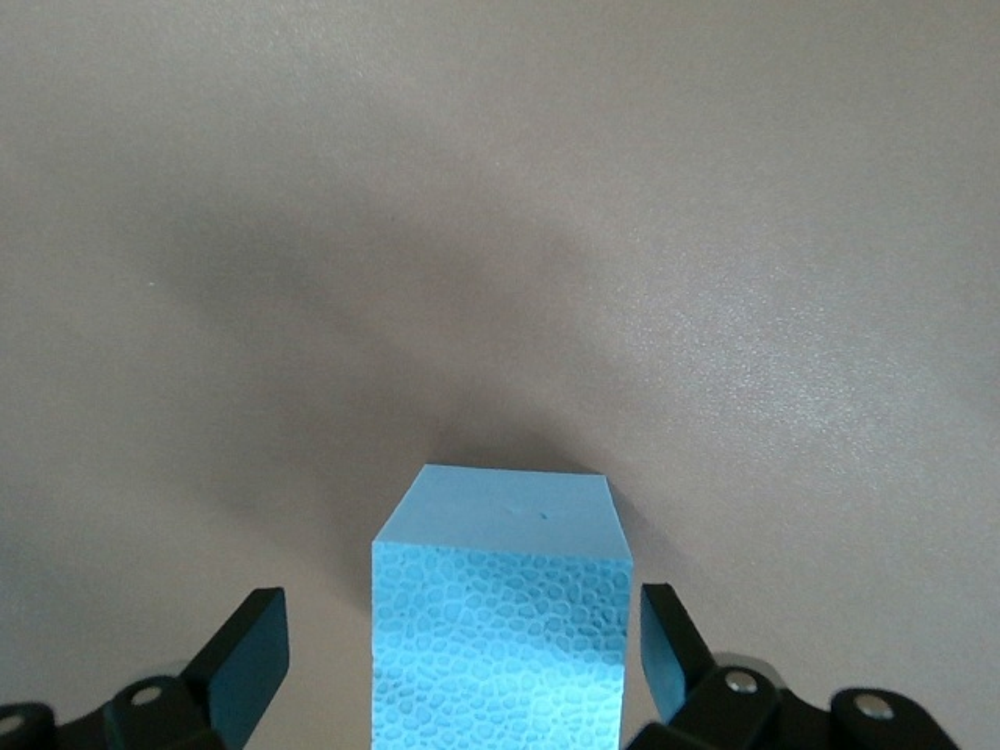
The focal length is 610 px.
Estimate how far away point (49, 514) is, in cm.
20.6
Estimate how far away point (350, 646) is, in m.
0.206
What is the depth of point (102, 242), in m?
0.190
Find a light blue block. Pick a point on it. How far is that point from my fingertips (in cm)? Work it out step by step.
Where the fingertips would meet: at (464, 597), depth ≈ 16.4 cm
Light blue block: at (502, 569), depth ≈ 13.9 cm
Ahead = object depth - fingertip depth = 13.9 - 16.4 = -2.5 cm
Right of the fingertips ≈ 1.0 cm
Down from the fingertips ≈ -1.6 cm
Straight-line distance = √(ahead² + right² + down²) = √((-2.5)² + 1.0² + (-1.6)²) = 3.1 cm
